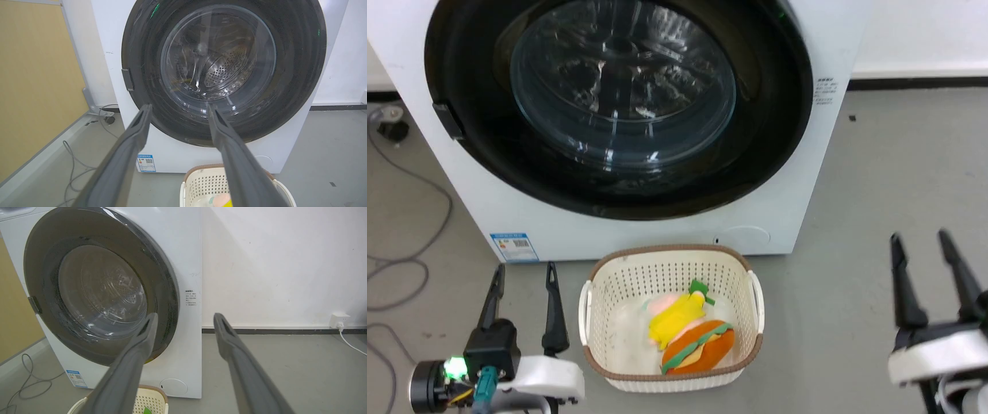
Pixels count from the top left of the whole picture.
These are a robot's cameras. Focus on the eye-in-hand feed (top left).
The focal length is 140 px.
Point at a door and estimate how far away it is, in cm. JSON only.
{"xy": [292, 72], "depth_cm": 33.4}
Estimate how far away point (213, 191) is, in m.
0.521
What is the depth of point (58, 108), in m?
0.788
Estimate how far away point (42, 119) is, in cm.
70.6
